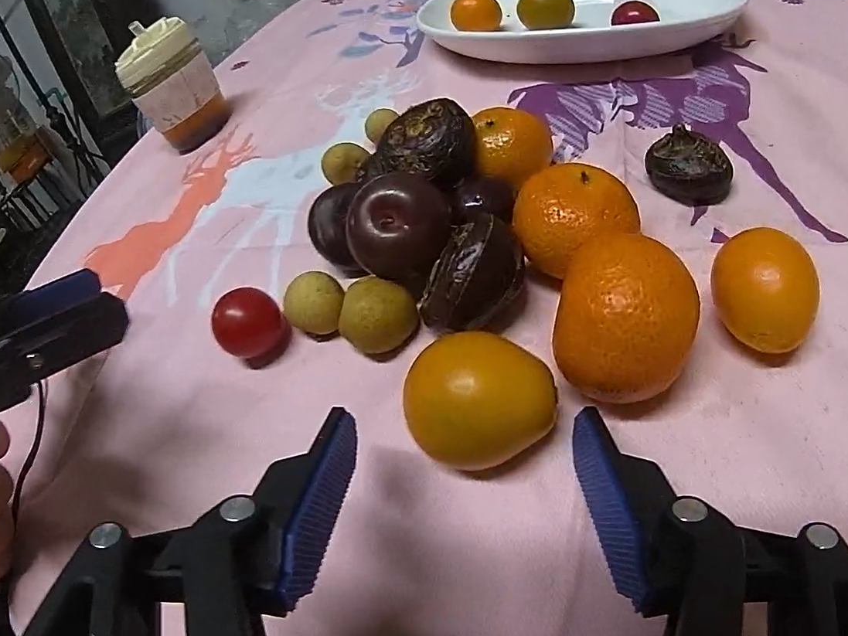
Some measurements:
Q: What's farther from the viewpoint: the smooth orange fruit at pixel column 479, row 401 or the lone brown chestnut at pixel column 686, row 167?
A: the lone brown chestnut
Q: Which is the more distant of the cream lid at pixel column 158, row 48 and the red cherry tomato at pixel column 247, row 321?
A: the cream lid
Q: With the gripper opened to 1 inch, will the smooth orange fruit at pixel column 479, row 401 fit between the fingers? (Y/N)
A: N
